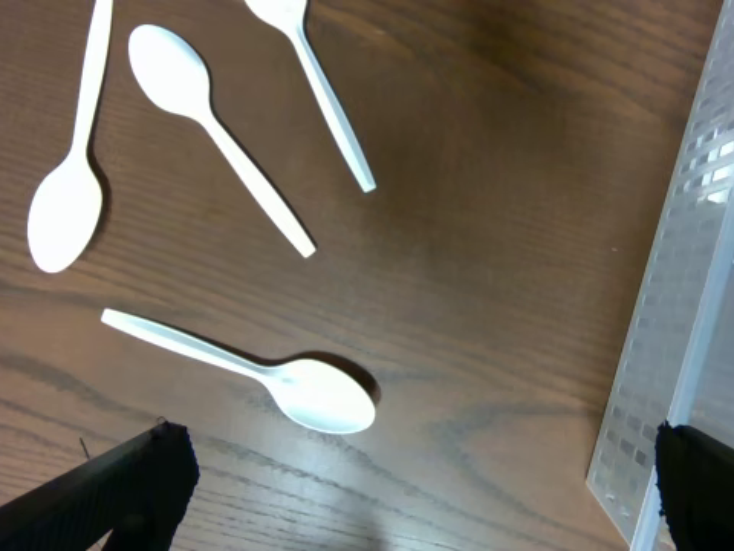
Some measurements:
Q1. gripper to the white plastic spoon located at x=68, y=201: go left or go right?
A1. Left

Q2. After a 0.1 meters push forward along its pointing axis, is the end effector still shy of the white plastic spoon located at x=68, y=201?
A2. Yep

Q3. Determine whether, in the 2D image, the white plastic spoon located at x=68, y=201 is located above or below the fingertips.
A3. Above

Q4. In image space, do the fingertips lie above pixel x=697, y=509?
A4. Yep

